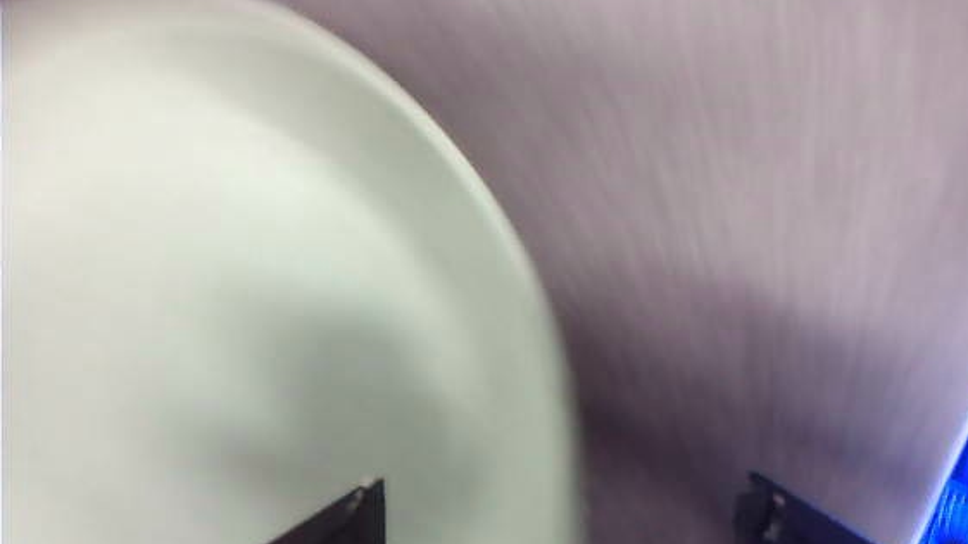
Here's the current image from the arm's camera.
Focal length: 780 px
For the fingertips to be even with the plate @ (225,346), the arm must advance 67 mm.
The left/right gap between the gripper fingers and the plate @ (225,346) measures 84 mm to the left.
